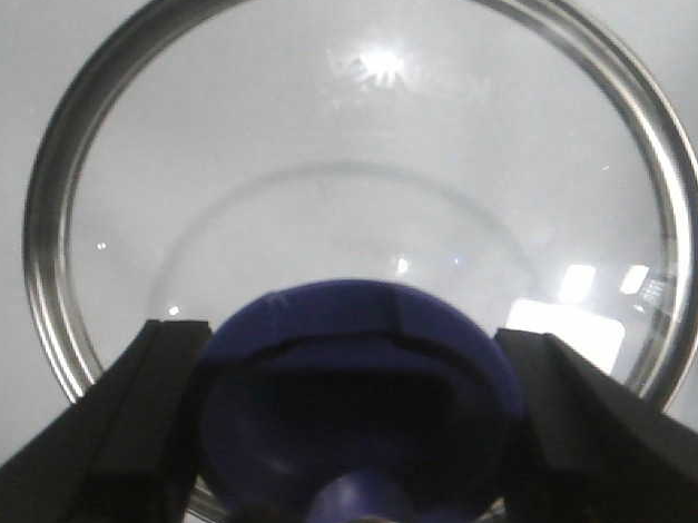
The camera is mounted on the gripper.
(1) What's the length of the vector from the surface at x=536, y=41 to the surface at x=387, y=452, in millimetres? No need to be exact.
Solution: ~176 mm
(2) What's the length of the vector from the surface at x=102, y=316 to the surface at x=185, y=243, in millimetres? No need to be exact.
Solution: ~48 mm
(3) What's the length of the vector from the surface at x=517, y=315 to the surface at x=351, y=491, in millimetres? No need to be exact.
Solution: ~166 mm
